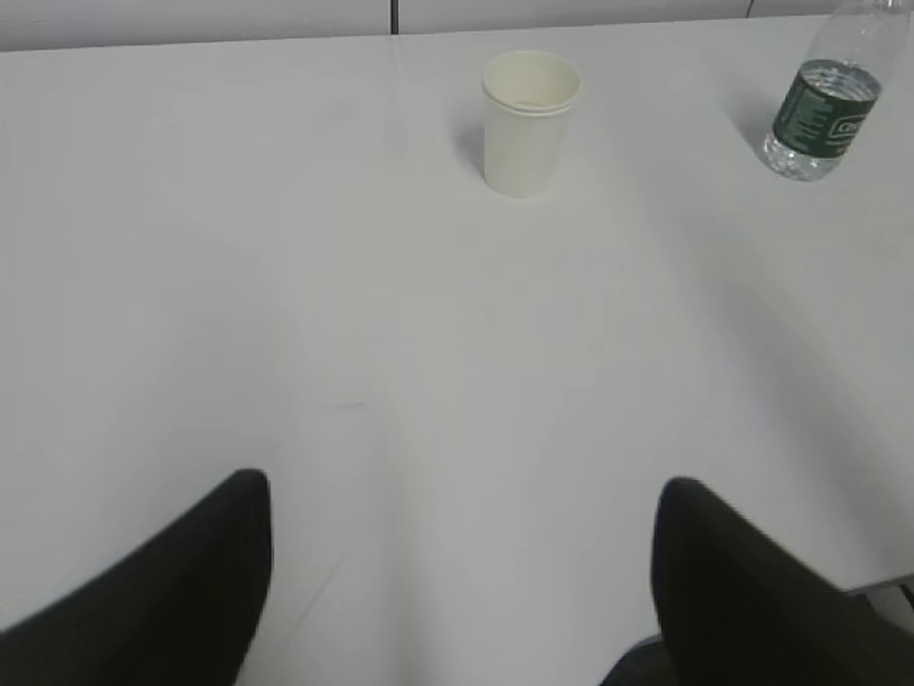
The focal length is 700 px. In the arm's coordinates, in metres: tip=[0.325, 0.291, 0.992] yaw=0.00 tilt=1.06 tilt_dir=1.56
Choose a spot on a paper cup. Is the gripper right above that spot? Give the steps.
Paper cup: pixel (531, 86)
Going straight down, the gripper lands: below the picture
Error right in the picture ≈ 0.053 m
Error up in the picture ≈ 0.406 m
Picture right, in the arm's axes = (cos(yaw), sin(yaw)) = (cos(0.00), sin(0.00)) = (1.000, 0.000)
Picture up, in the arm's axes = (-sin(yaw), cos(yaw)) = (0.000, 1.000)
Move = error right × picture right + error up × picture up = 0.053 × (1.000, 0.000) + 0.406 × (0.000, 1.000) = (0.053, 0.406) m
New position = tip + move = (0.325, 0.291) + (0.053, 0.406) = (0.378, 0.697) m
Distance to move = √(0.053² + 0.406²) = 0.409 m
Lined up (within 0.02 m)? 0.409 ≥ 0.02, so no
